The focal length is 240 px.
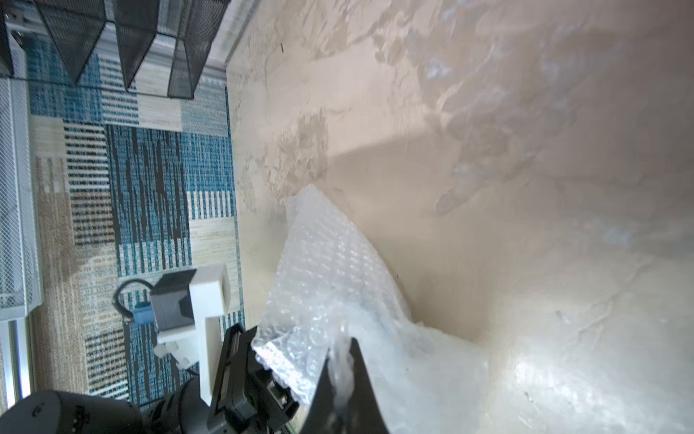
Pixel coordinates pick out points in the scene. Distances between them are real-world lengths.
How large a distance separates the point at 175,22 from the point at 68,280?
54.4 cm

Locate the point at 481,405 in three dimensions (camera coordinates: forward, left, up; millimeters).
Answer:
(168, -96, -123)

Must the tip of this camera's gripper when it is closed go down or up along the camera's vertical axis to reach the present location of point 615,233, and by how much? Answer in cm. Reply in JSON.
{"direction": "up", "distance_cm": 4.3}

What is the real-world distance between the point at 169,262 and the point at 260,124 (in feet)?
1.384

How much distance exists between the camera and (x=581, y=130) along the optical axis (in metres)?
0.121

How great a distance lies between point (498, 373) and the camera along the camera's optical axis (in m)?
0.159

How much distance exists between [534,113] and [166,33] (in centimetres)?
67.7

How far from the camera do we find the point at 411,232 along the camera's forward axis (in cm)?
20.6

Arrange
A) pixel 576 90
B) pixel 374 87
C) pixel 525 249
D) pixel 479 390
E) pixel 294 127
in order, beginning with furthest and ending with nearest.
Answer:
1. pixel 294 127
2. pixel 374 87
3. pixel 479 390
4. pixel 525 249
5. pixel 576 90

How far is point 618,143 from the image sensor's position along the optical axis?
0.112 meters

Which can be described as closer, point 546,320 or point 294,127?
point 546,320

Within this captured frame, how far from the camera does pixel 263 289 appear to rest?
51.3 centimetres

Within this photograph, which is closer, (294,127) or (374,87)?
(374,87)

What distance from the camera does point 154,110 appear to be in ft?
1.943

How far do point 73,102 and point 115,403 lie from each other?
2.060 ft

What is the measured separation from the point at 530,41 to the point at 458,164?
2.79 inches

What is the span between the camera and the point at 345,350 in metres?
0.085

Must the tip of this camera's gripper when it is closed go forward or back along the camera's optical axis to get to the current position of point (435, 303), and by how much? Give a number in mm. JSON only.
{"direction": "forward", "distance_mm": 97}

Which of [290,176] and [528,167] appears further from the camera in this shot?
[290,176]

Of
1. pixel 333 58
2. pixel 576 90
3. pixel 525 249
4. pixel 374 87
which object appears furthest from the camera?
pixel 333 58

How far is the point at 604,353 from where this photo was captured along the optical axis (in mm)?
120

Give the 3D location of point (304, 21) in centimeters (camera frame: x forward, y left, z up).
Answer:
(31.3, 4.9, 23.3)

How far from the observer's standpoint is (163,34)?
507 mm

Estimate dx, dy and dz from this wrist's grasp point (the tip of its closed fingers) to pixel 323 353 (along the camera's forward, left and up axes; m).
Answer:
(0.084, 0.015, -0.044)

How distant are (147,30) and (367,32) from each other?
0.523 meters

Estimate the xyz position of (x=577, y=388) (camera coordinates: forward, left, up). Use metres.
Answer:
(0.129, -0.125, -0.086)

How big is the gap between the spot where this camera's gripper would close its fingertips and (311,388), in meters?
0.093
